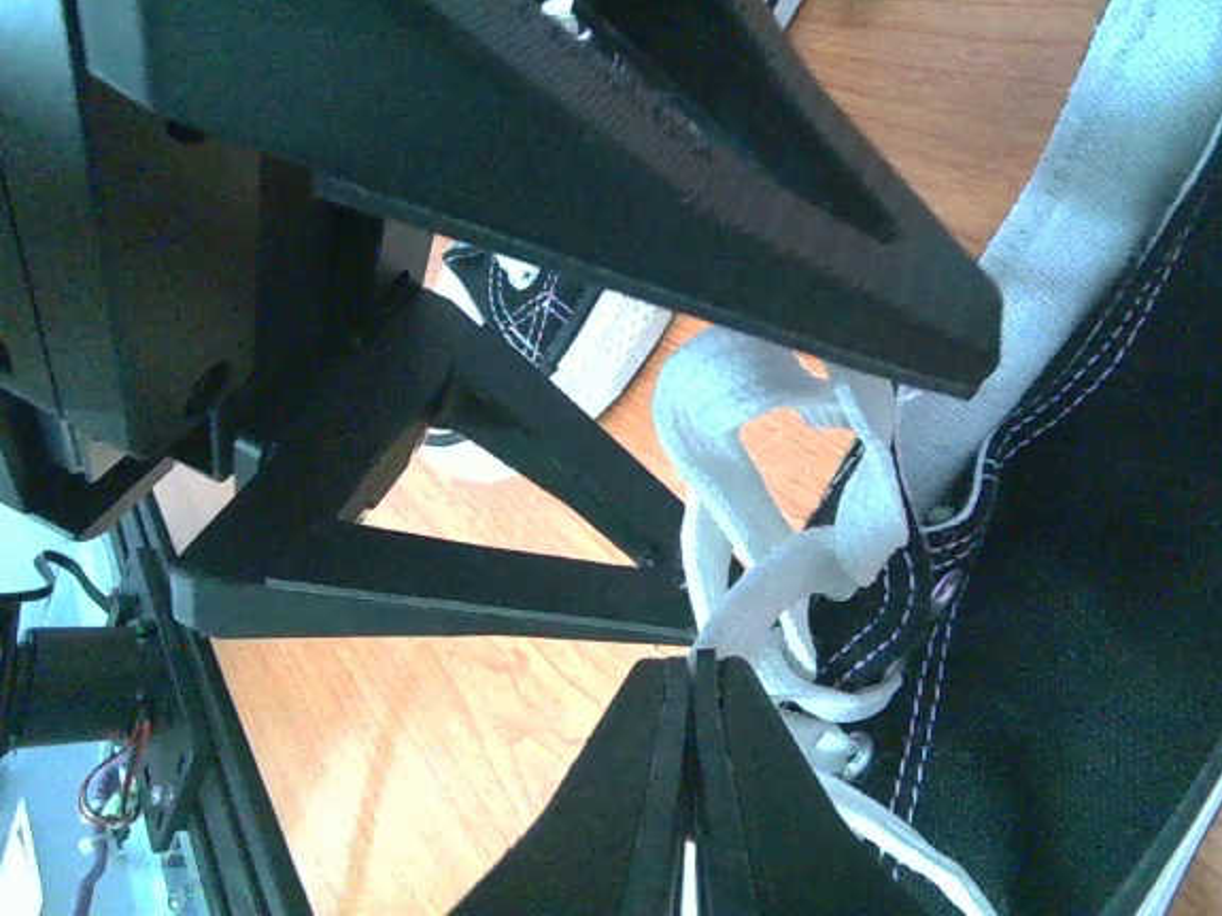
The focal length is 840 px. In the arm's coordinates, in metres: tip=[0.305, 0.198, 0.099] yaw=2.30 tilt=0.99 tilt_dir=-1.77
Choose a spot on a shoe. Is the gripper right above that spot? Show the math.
Shoe: pixel (1065, 587)
Going straight down, the gripper lands at: (868, 691)
Gap right in the image ≈ 0.023 m
Gap up in the image ≈ 0.015 m
Image right, in the arm's axes = (cos(yaw), sin(yaw)) = (cos(2.30), sin(2.30)) = (-0.666, 0.746)
Image up, in the arm's axes = (-sin(yaw), cos(yaw)) = (-0.746, -0.666)
Move = gap right × image right + gap up × image up = 0.023 × (-0.666, 0.746) + 0.015 × (-0.746, -0.666) = (-0.027, 0.007) m
New position = tip + move = (0.305, 0.198) + (-0.027, 0.007) = (0.278, 0.205) m
Distance to move = √((-0.027)² + 0.007²) = 0.028 m
Lined up (within 0.02 m)? 0.028 ≥ 0.02, so no
